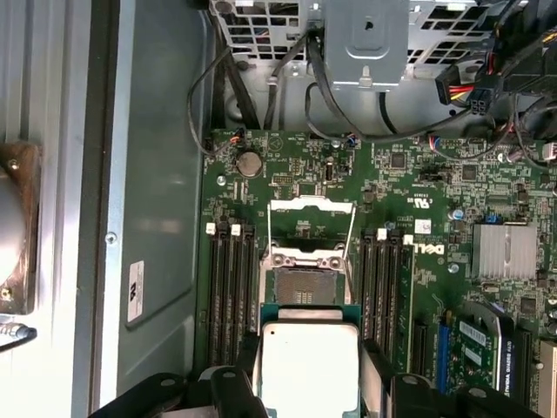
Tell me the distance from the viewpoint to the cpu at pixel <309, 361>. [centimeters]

approx. 14.8 cm

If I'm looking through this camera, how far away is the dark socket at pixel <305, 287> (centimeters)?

approx. 28.8 cm

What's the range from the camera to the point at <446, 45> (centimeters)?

approx. 26.3 cm

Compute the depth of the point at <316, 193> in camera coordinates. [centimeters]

approx. 29.3 cm

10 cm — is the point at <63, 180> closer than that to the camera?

nope

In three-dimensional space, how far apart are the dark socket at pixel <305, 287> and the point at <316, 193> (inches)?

approx. 3.1 in

